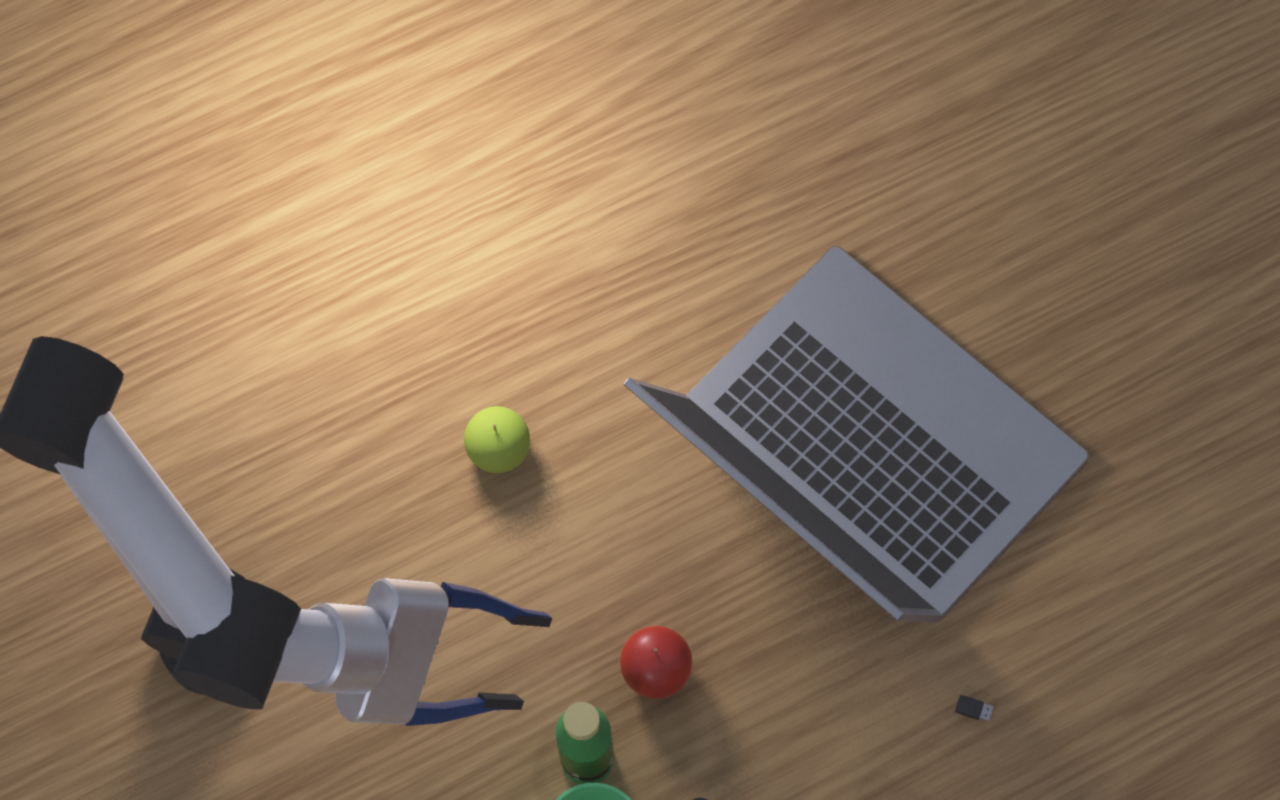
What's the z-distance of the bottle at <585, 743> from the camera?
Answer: 2.56m.
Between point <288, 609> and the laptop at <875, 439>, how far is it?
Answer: 0.75m.
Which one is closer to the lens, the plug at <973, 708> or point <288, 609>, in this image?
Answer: Point <288, 609>.
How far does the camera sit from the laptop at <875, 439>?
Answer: 2.76m.
